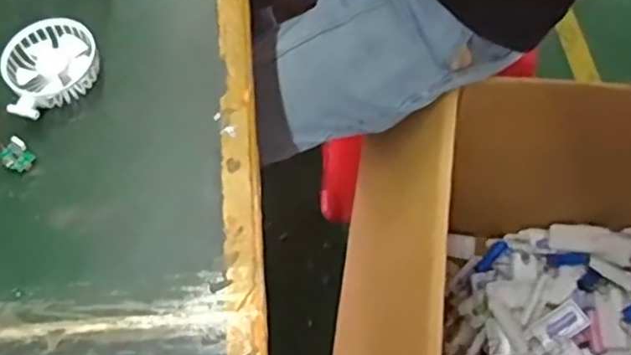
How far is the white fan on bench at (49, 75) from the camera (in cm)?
62.8
